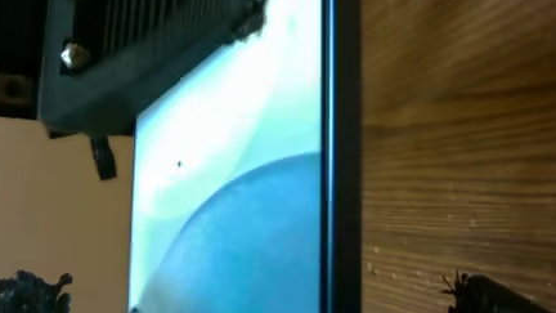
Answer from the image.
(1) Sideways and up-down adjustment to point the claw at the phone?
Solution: The move is 2 mm to the left and 16 mm up.
